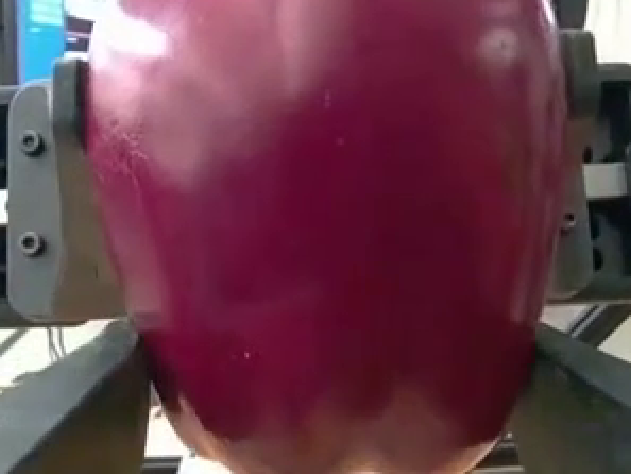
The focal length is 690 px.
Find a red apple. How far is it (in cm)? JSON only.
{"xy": [328, 86], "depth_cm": 7.4}
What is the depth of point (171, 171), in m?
0.08
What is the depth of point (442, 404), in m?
0.09
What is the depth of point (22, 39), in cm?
103.4
